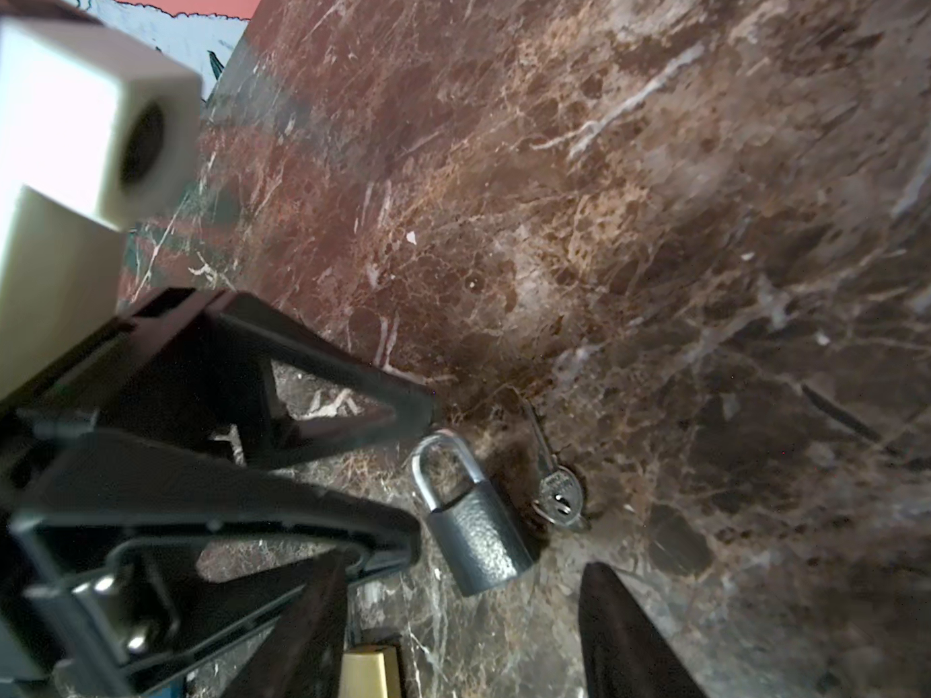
Ignoring left-right and up-down, how far ahead of the fingers along the gripper's pointing direction is the small grey padlock located at (x=488, y=547)?
Answer: ~37 mm
Ignoring left-right and up-down, how far ahead of the fingers along the gripper's pointing direction is the small key located at (x=560, y=506)?
Answer: ~44 mm
Should the hand be moved left or right to match up with the small key located at (x=560, y=506)?
Answer: right
